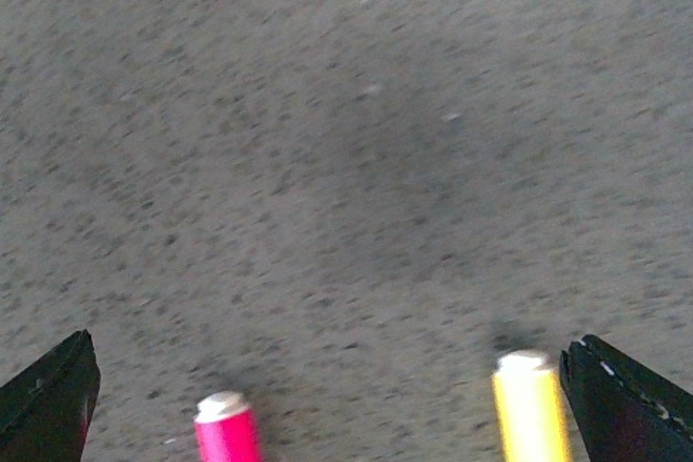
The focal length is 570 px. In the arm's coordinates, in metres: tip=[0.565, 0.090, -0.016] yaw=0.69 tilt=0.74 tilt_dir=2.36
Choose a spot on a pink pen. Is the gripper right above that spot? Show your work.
Pink pen: at (224, 422)
Spot straight below the gripper: (320, 348)
Offset right in the picture ≈ -0.024 m
Offset up in the picture ≈ -0.019 m
Picture right, in the arm's axes = (cos(yaw), sin(yaw)) = (cos(0.69), sin(0.69)) = (0.771, 0.637)
Picture up, in the arm's axes = (-sin(yaw), cos(yaw)) = (-0.637, 0.771)
Move = offset right × picture right + offset up × picture up = -0.024 × (0.771, 0.637) + (-0.019) × (-0.637, 0.771) = (-0.006, -0.030) m
Goal = tip + move = (0.565, 0.090) + (-0.006, -0.030) = (0.559, 0.060) m
Distance to move = √((-0.006)² + (-0.030)²) = 0.031 m
Lined up (within 0.02 m)? 0.031 ≥ 0.02, so no
